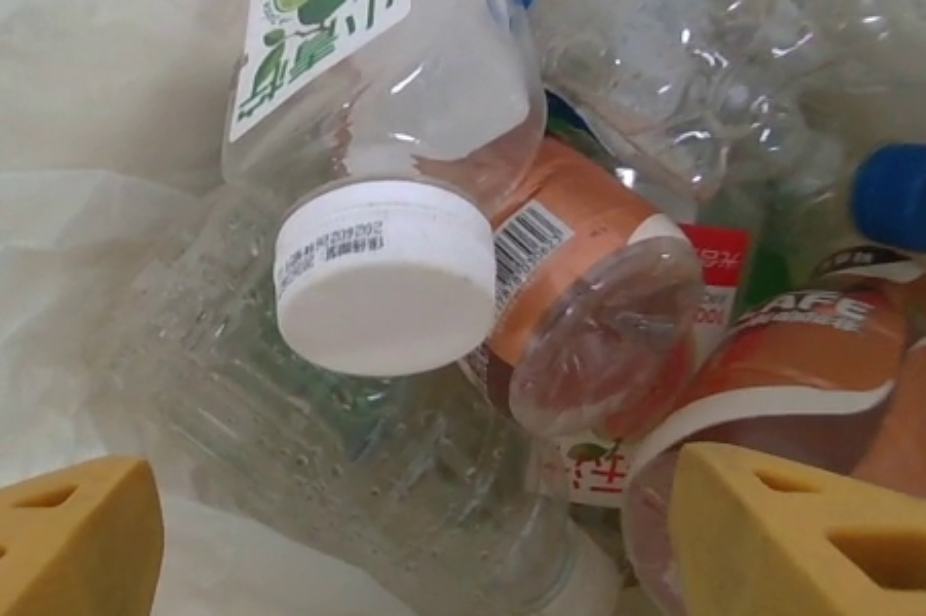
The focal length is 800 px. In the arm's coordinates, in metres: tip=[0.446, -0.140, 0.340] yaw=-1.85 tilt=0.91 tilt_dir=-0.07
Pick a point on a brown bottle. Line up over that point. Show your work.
Brown bottle: at (809, 393)
Going straight down, the gripper lands at: (539, 524)
Offset right in the picture ≈ 0.063 m
Offset up in the picture ≈ 0.024 m
Picture right, in the arm's axes = (cos(yaw), sin(yaw)) = (cos(-1.85), sin(-1.85)) = (-0.276, -0.961)
Picture up, in the arm's axes = (-sin(yaw), cos(yaw)) = (0.961, -0.276)
Move = offset right × picture right + offset up × picture up = 0.063 × (-0.276, -0.961) + 0.024 × (0.961, -0.276) = (0.006, -0.067) m
New position = tip + move = (0.446, -0.140) + (0.006, -0.067) = (0.452, -0.207) m
Distance to move = √(0.006² + (-0.067)²) = 0.067 m
Lined up before moving (within 0.02 m)? 0.067 ≥ 0.02, so no
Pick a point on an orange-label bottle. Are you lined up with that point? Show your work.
Orange-label bottle: at (575, 270)
Going straight down, the gripper lands at: (539, 524)
Offset right in the picture ≈ 0.018 m
Offset up in the picture ≈ 0.046 m
Picture right, in the arm's axes = (cos(yaw), sin(yaw)) = (cos(-1.85), sin(-1.85)) = (-0.276, -0.961)
Picture up, in the arm's axes = (-sin(yaw), cos(yaw)) = (0.961, -0.276)
Move = offset right × picture right + offset up × picture up = 0.018 × (-0.276, -0.961) + 0.046 × (0.961, -0.276) = (0.039, -0.030) m
New position = tip + move = (0.446, -0.140) + (0.039, -0.030) = (0.485, -0.170) m
Distance to move = √(0.039² + (-0.030)²) = 0.049 m
Lined up (within 0.02 m)? 0.049 ≥ 0.02, so no
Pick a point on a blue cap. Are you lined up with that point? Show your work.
Blue cap: at (912, 198)
Going straight down, the gripper lands at: (539, 524)
Offset right in the picture ≈ 0.114 m
Offset up in the picture ≈ 0.090 m
Picture right, in the arm's axes = (cos(yaw), sin(yaw)) = (cos(-1.85), sin(-1.85)) = (-0.276, -0.961)
Picture up, in the arm's axes = (-sin(yaw), cos(yaw)) = (0.961, -0.276)
Move = offset right × picture right + offset up × picture up = 0.114 × (-0.276, -0.961) + 0.090 × (0.961, -0.276) = (0.055, -0.134) m
New position = tip + move = (0.446, -0.140) + (0.055, -0.134) = (0.501, -0.274) m
Distance to move = √(0.055² + (-0.134)²) = 0.145 m
Lined up (within 0.02 m)? 0.145 ≥ 0.02, so no
